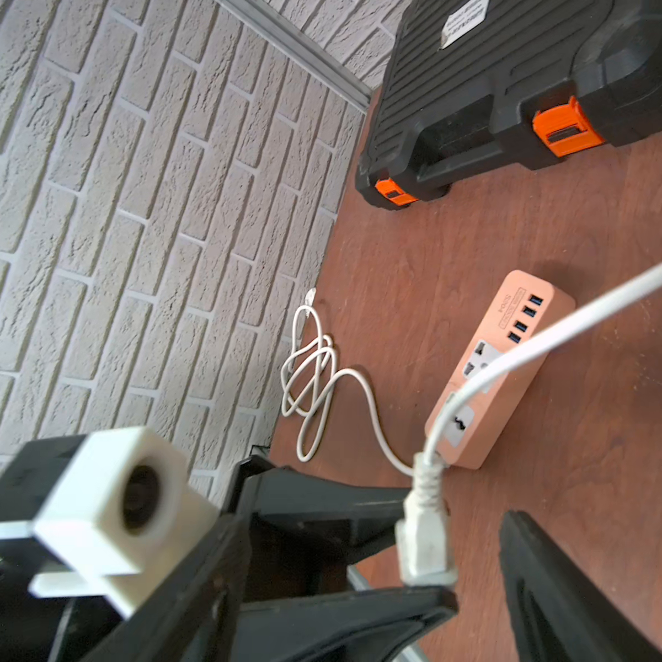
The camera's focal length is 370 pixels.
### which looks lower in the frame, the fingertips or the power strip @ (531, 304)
the fingertips

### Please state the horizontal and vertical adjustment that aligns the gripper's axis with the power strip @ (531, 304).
117 mm to the right; 27 mm down

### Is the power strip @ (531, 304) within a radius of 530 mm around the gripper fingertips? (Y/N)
Y

